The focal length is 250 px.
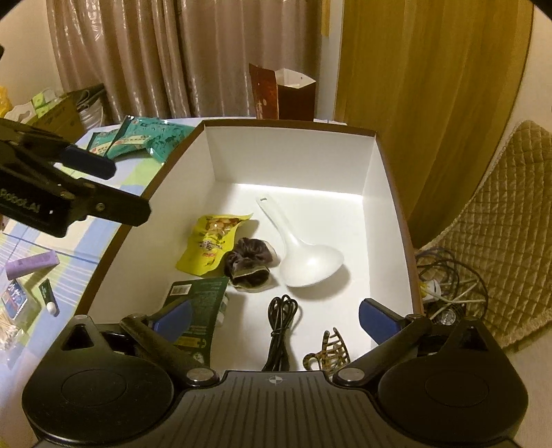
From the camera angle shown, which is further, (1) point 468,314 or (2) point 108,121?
(2) point 108,121

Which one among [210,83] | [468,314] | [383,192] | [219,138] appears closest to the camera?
[383,192]

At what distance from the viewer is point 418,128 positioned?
534mm

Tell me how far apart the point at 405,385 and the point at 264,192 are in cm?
36.6

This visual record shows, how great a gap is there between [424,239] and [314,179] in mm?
667

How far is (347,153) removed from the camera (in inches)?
13.20

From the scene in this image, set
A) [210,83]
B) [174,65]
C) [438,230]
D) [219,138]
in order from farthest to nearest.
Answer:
[210,83] > [174,65] > [438,230] > [219,138]

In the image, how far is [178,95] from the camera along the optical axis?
1.264 meters

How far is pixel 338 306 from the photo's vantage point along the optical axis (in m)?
0.274

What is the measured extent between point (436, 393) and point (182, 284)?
0.917 ft

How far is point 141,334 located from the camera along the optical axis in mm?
73

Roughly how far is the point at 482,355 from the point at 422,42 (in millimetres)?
612

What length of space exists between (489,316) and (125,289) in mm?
687

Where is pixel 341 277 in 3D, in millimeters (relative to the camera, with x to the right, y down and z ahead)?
(78, 47, 297)

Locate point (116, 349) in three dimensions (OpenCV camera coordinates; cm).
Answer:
(-5.7, 4.0, 7.4)

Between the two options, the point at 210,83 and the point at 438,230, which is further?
the point at 210,83

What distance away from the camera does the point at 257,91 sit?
397 mm

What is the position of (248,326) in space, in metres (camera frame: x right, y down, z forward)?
(-0.029, 0.093, 0.261)

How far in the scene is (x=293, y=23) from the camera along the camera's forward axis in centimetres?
92.5

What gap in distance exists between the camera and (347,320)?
0.859 ft

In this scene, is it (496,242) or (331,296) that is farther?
(496,242)

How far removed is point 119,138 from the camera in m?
0.496

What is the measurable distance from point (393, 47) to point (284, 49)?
0.883m
